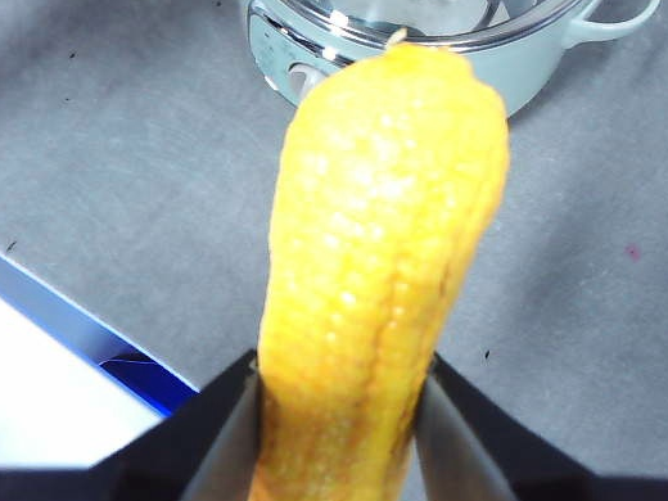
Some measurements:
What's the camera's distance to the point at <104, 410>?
40 cm.
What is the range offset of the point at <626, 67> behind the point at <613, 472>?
8 cm.
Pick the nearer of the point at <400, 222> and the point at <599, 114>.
The point at <400, 222>.
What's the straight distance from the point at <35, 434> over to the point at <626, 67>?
52 cm.
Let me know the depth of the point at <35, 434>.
39 cm.
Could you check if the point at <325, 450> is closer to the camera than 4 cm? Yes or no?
No.
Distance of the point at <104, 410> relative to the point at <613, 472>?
34 cm.
